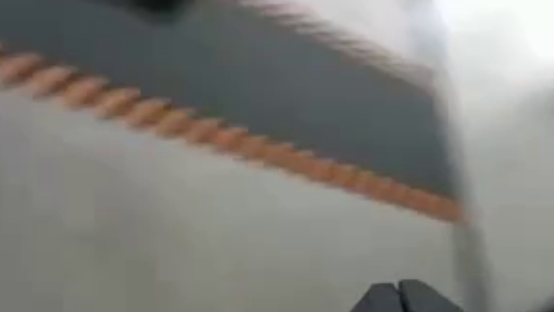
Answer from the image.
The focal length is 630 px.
The depth of the point at 449,20 is 2.25m.
Relative to the camera, the point at 481,72 sits at a depth of 2.23m.
A straight line from the point at 45,199 to the point at 454,247 would be 1.07m long.
The estimated distance from the point at 62,218 to the point at 481,72 is 1.62m.
Measured from the camera, the farther of the point at 333,114 and the point at 62,218 is the point at 333,114.
